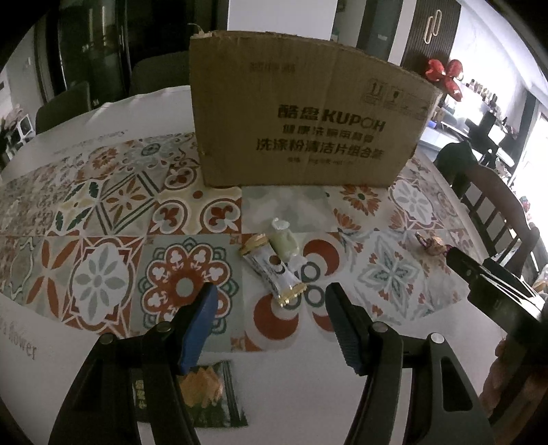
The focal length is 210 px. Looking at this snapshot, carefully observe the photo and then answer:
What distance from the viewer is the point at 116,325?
122mm

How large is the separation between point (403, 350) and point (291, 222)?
0.15 m

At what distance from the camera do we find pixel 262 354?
0.421 ft

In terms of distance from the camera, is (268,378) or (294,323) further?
(294,323)

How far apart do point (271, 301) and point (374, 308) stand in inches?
3.43

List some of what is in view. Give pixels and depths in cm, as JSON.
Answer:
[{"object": "pale green wrapped sweet", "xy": [284, 240], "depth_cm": 17.4}, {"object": "dark green packet", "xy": [209, 394], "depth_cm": 10.0}, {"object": "worktop", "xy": [291, 383], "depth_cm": 11.7}, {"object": "patterned cloth", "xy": [103, 240], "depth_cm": 16.3}, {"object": "cardboard box", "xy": [301, 113], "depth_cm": 14.9}]

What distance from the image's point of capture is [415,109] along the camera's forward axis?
5.50 inches

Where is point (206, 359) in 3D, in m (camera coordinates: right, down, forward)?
(-0.045, 0.088, 0.121)

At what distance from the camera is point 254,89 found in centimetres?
12.7

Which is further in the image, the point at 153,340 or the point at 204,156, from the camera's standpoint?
the point at 204,156

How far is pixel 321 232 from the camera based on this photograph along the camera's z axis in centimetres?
19.3

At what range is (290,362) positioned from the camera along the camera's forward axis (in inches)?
4.97

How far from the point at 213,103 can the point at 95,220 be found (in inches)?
7.12

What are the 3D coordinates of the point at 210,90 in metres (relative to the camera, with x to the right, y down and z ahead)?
(-0.044, -0.103, 0.122)

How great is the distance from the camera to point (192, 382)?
102 mm

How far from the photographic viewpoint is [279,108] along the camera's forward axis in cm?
14.3

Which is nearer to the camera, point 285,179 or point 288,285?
point 288,285

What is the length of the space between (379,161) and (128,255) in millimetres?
270
